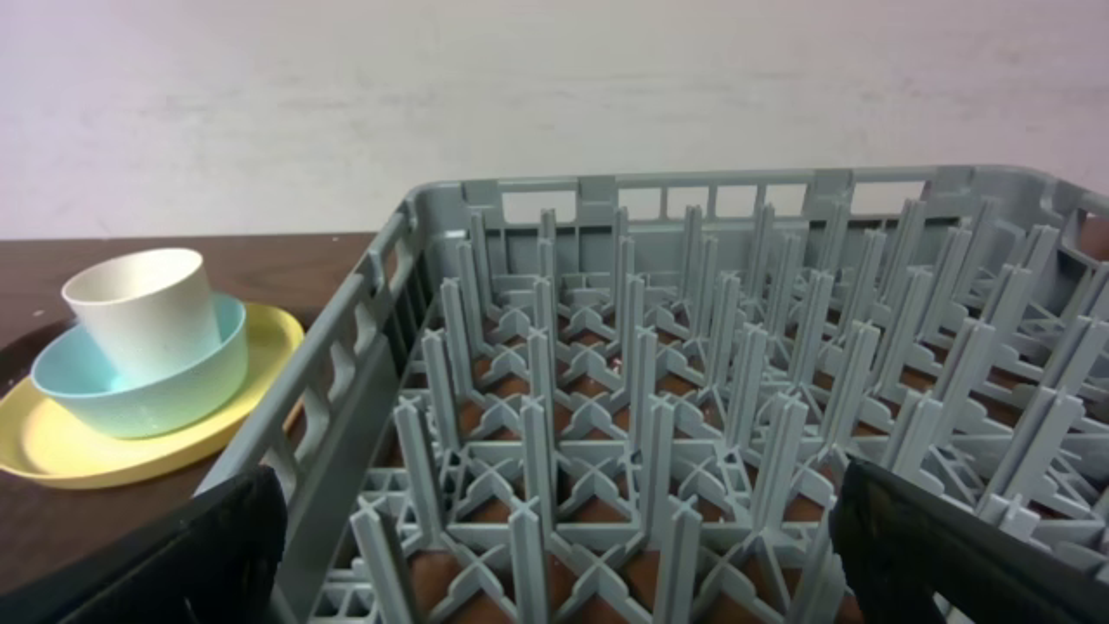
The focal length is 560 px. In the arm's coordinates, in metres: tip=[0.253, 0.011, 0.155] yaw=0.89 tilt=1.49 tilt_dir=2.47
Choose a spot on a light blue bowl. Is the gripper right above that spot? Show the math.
Light blue bowl: at (144, 409)
Spot straight below the gripper: below the image
Offset right in the image ≈ -0.251 m
Offset up in the image ≈ 0.193 m
Image right, in the arm's axes = (cos(yaw), sin(yaw)) = (cos(0.89), sin(0.89)) = (0.629, 0.777)
Image up, in the arm's axes = (-sin(yaw), cos(yaw)) = (-0.777, 0.629)
Move = offset right × image right + offset up × image up = -0.251 × (0.629, 0.777) + 0.193 × (-0.777, 0.629) = (-0.308, -0.074) m
Target = tip + move = (0.253, 0.011) + (-0.308, -0.074) = (-0.055, -0.063) m
Length of the move = √((-0.308)² + (-0.074)²) = 0.317 m
Lined up (within 0.02 m)? 0.317 ≥ 0.02, so no
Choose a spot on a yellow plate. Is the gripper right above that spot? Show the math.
Yellow plate: at (56, 451)
Spot straight below the gripper: below the image
Offset right in the image ≈ -0.311 m
Offset up in the image ≈ 0.183 m
Image right, in the arm's axes = (cos(yaw), sin(yaw)) = (cos(0.89), sin(0.89)) = (0.629, 0.777)
Image up, in the arm's axes = (-sin(yaw), cos(yaw)) = (-0.777, 0.629)
Move = offset right × image right + offset up × image up = -0.311 × (0.629, 0.777) + 0.183 × (-0.777, 0.629) = (-0.338, -0.127) m
Target = tip + move = (0.253, 0.011) + (-0.338, -0.127) = (-0.085, -0.116) m
Length of the move = √((-0.338)² + (-0.127)²) = 0.361 m
Lined up (within 0.02 m)? 0.361 ≥ 0.02, so no
